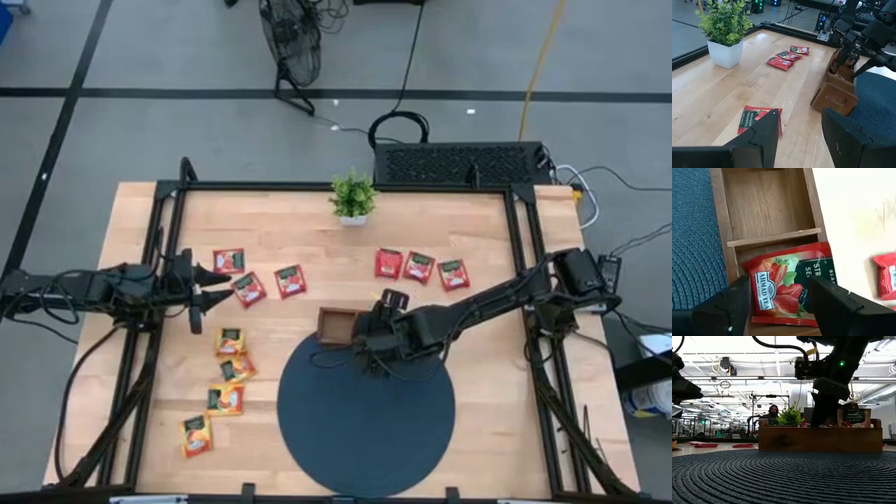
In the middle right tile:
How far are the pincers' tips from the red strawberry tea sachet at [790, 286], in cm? I'd put it at 3.6 centimetres.
